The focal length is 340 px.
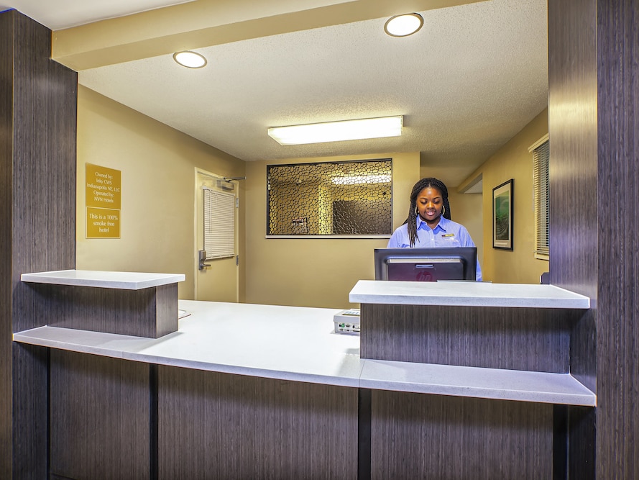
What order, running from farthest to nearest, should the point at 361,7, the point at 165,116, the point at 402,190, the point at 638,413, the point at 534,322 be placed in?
the point at 402,190 → the point at 165,116 → the point at 361,7 → the point at 534,322 → the point at 638,413

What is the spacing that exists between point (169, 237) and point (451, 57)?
2754mm

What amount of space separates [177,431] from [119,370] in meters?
0.40

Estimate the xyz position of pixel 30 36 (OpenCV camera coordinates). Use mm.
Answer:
(-1461, -1028, 1695)

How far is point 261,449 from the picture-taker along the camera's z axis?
1.43 metres

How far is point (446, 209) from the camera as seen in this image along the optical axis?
3.21 meters

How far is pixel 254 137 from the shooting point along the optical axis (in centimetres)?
365

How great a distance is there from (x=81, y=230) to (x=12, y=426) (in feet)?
3.95

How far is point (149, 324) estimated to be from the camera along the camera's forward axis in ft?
5.11

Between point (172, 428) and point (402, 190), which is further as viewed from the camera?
point (402, 190)

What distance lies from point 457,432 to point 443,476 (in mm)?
173

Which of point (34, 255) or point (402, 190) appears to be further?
point (402, 190)

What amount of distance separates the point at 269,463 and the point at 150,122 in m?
2.88

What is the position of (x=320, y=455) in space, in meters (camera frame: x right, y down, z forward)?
(0.00, 0.86, 1.36)

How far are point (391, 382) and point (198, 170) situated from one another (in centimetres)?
332

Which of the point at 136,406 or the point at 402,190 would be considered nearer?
the point at 136,406

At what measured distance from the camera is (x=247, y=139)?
373 cm

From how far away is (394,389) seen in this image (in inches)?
41.3

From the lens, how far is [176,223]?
3367 millimetres

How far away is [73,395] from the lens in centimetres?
172

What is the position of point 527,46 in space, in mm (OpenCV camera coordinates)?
(1168, -1090, 1950)

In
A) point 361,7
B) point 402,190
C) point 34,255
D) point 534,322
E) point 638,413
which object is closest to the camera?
point 638,413

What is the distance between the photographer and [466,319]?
3.92ft
